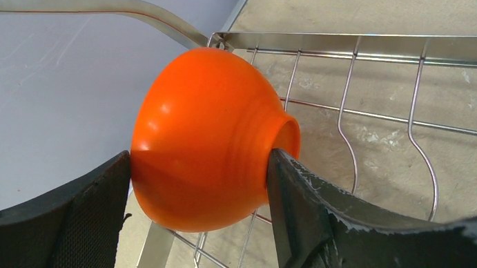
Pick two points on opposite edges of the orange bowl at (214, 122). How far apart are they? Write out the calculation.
Real span ≈ 9.0 cm
Opposite edges: (156, 221), (258, 71)
Span in pixels = sqrt((258 - 156)^2 + (221 - 71)^2) = 181 px
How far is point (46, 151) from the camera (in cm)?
30.5
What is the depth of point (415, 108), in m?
0.20
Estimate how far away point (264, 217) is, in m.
0.24
